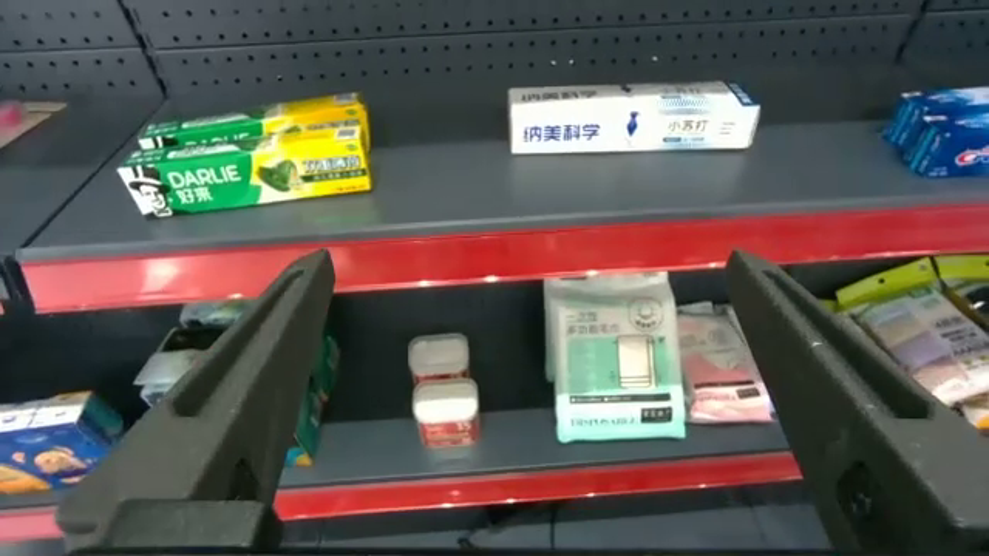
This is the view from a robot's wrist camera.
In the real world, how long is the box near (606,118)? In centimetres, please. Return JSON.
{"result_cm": 21.3}
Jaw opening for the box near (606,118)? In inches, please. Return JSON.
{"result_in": 2.2}
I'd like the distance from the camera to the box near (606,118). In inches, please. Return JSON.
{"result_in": 17.4}
